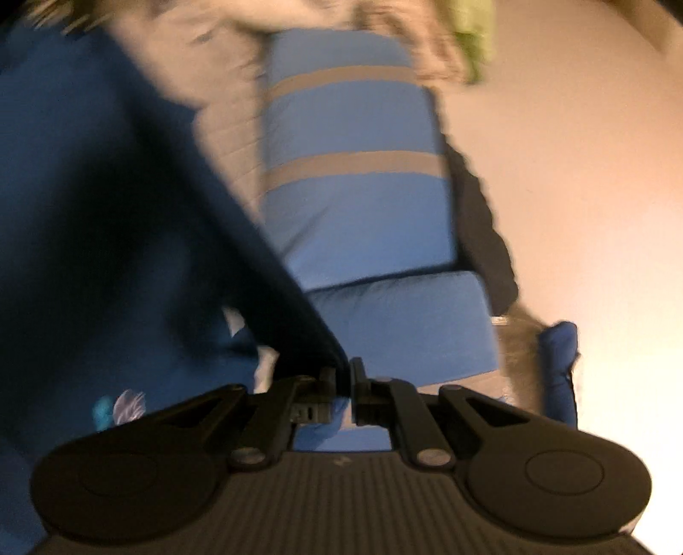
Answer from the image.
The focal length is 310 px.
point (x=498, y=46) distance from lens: 0.83 metres.
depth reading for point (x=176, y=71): 0.35 metres.
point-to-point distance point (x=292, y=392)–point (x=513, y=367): 0.55 metres.
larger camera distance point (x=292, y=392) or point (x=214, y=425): Point (x=292, y=392).
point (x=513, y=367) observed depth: 0.51 metres.
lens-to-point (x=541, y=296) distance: 0.68 metres.
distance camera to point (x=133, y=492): 0.04 metres.
